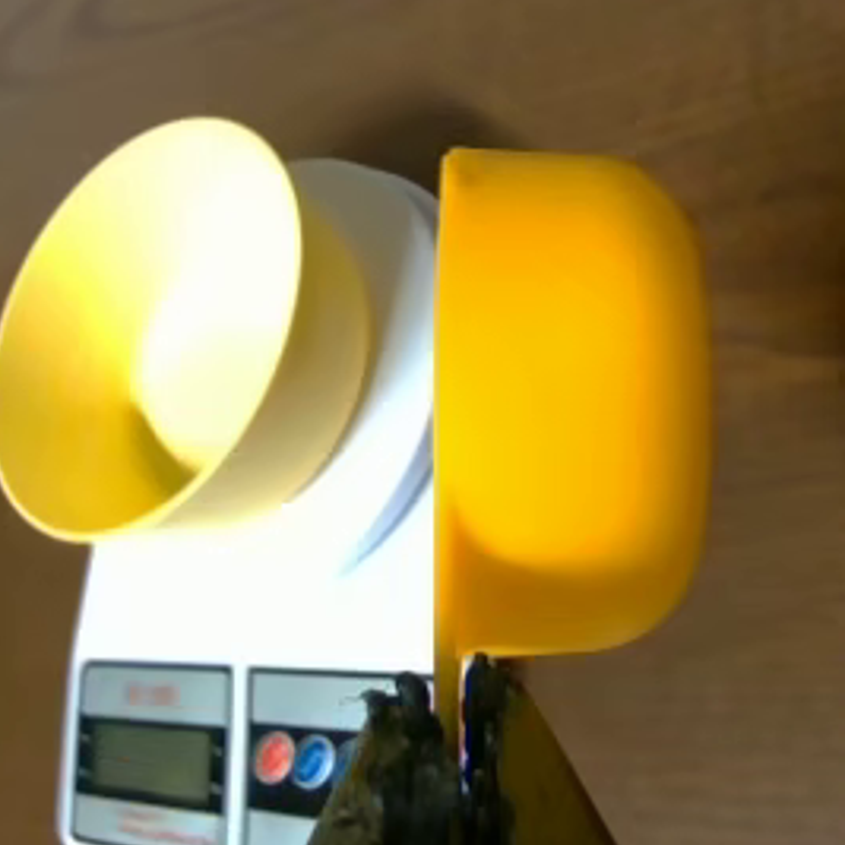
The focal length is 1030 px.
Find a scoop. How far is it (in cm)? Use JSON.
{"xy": [577, 400], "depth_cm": 9.8}
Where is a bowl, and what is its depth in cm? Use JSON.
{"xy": [166, 321], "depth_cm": 32.2}
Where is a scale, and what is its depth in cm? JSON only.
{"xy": [213, 748], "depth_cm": 29.6}
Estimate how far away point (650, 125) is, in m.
0.304
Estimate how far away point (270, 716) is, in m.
0.287
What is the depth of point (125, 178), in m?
0.300
